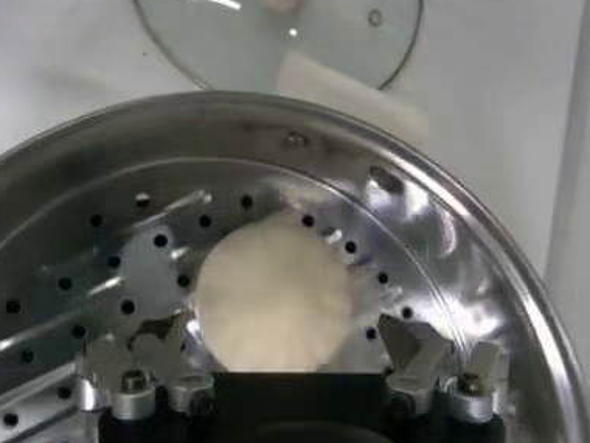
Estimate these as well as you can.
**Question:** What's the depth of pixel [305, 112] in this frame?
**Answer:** 8.8 in.

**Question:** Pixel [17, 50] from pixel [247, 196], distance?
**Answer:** 10.2 in.

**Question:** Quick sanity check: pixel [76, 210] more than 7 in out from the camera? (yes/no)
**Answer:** Yes.

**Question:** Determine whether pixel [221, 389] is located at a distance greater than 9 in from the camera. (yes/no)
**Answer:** No.

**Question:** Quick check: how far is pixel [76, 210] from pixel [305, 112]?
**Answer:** 4.7 in.

